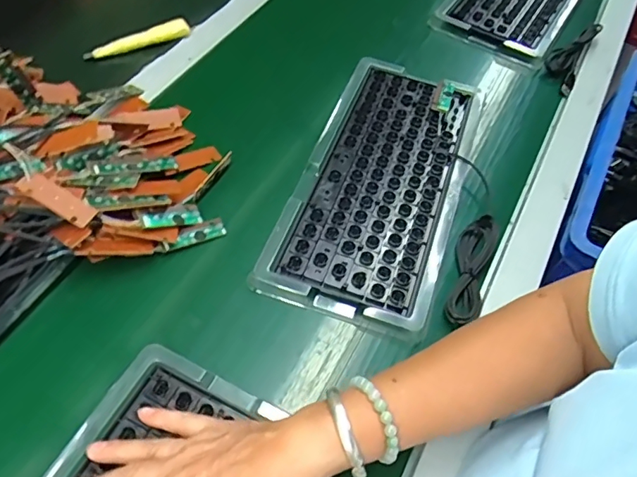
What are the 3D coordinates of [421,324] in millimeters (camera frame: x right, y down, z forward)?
(86, 72, 423)

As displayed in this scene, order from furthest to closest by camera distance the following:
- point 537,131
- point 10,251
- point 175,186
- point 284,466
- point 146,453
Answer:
1. point 537,131
2. point 175,186
3. point 10,251
4. point 146,453
5. point 284,466

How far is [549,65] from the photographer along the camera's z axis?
2.110 ft

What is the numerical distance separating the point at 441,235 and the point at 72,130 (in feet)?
1.151

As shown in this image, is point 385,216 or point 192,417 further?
point 385,216

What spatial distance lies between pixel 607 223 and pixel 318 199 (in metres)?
0.418

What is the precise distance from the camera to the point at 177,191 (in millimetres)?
482

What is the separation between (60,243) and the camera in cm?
42.8

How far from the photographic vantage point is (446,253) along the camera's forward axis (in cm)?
48.3

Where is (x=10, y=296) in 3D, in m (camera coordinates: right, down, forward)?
(-0.242, 0.046, 0.418)

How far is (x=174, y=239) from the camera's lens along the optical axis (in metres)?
0.464

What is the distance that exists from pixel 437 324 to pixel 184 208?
0.255 metres

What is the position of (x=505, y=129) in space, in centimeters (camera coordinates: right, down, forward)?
(22.1, -12.8, 59.1)

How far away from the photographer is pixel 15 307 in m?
0.421

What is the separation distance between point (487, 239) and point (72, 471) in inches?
15.12

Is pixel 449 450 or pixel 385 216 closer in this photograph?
pixel 449 450

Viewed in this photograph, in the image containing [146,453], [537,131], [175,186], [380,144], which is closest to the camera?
[146,453]

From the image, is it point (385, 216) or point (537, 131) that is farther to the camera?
point (537, 131)

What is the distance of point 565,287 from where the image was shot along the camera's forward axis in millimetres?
339

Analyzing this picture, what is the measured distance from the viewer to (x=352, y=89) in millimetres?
584

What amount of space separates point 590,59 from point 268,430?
2.190 feet

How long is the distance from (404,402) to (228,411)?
13.7 cm

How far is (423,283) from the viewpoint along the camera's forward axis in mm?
446
